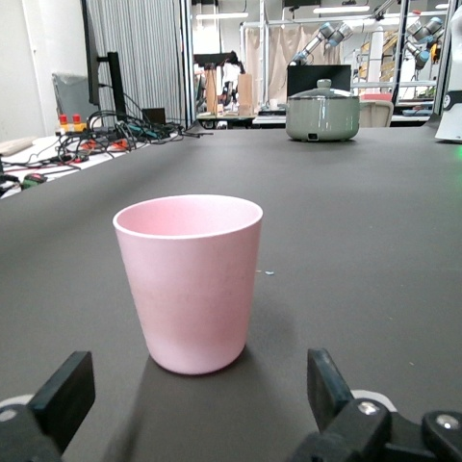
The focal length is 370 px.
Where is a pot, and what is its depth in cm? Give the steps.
Location: (322, 113)
Edges: (287, 110), (359, 110)
Apparent size = 359 - 287 = 72 px
Physical size ≈ 23.3 cm
Depth = focal length × physical size / apparent size = 370 × 23.3 / 72 = 119.7 cm
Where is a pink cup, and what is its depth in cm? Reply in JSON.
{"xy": [188, 245], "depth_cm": 16.1}
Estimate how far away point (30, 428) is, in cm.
9.8
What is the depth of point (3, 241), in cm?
40.3
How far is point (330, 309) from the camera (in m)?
0.254
